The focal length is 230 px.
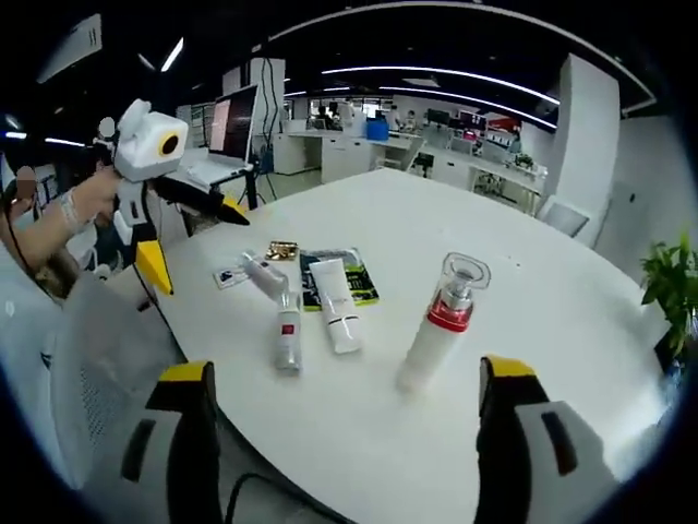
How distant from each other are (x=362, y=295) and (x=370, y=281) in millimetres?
39

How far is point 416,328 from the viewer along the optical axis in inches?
12.31

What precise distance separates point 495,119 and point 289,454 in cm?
602.0

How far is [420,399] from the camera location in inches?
8.76

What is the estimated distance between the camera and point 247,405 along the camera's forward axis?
0.204 metres

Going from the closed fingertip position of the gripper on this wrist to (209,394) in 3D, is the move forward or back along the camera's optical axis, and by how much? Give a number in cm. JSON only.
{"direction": "back", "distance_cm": 5.6}

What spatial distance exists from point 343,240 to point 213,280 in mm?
285

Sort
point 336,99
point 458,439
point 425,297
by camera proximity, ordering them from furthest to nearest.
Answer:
point 336,99, point 425,297, point 458,439

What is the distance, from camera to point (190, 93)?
309.2cm

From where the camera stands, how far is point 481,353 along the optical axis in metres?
0.270

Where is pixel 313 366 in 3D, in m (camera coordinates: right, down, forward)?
(-0.041, 0.129, 0.258)

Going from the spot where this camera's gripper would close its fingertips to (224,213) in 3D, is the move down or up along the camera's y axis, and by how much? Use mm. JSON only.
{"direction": "up", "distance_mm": 115}

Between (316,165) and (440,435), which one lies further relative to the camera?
(316,165)

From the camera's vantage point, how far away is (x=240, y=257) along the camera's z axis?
0.440 metres

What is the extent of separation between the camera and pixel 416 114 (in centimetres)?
459.9

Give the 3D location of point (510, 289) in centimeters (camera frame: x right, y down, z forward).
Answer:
(34.0, 6.0, 38.5)

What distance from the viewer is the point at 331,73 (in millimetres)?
4313

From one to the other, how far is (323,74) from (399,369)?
6.318 metres

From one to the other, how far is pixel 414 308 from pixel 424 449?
21.5 centimetres

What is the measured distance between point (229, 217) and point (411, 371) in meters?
0.283

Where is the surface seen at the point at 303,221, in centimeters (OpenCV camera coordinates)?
(-11.2, -10.3, 58.2)

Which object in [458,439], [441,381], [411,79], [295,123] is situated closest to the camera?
[458,439]

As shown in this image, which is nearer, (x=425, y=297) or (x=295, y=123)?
(x=425, y=297)

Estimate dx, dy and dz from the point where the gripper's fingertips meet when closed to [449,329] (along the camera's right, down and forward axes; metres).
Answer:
(0.072, 0.000, 0.040)

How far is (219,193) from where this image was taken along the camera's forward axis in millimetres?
252

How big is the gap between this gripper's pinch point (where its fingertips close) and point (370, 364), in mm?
155

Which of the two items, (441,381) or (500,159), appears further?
(500,159)
